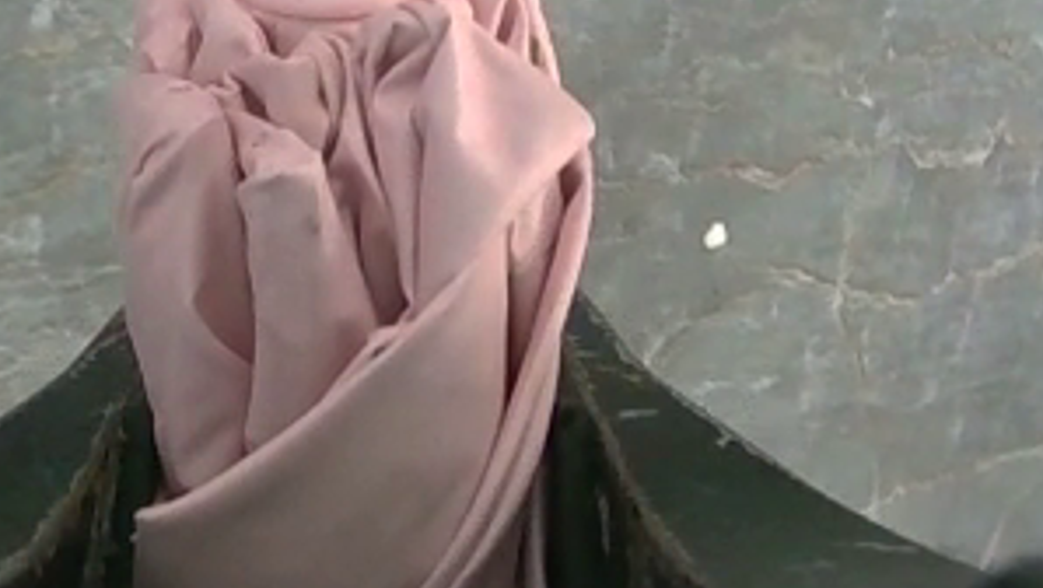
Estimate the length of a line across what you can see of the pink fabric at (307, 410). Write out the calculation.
Real size ≈ 2.8 cm
Endpoints: (157, 414), (552, 404)
Apparent size = √((552 - 157)² + (414 - 404)²) = 395 px
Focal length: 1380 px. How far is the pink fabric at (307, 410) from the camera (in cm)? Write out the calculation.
Distance = focal length × real size / apparent size = 1380 × 2.8 / 395 = 9.8 cm
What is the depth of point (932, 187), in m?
0.368
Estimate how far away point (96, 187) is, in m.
0.228
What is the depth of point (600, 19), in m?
0.282
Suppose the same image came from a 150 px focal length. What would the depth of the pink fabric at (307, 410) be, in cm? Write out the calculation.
Distance = focal length × real size / apparent size = 150 × 2.8 / 395 = 1.1 cm
